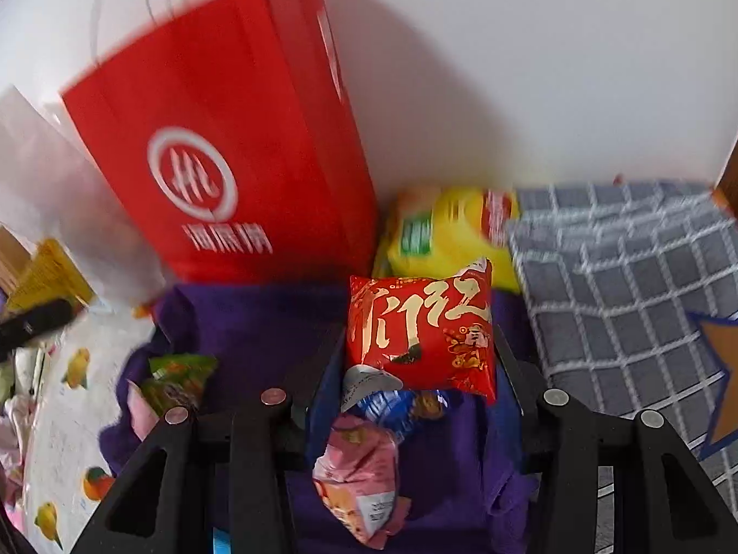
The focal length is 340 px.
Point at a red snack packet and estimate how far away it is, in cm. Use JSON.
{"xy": [418, 334], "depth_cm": 9.7}
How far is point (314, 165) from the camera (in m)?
0.192
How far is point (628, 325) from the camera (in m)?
0.224
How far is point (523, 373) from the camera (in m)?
0.086
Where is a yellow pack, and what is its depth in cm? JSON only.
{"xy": [436, 231], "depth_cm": 29.0}
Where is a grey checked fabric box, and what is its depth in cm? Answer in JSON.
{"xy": [612, 266], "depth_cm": 25.2}
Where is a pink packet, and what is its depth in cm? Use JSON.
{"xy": [355, 475], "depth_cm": 15.4}
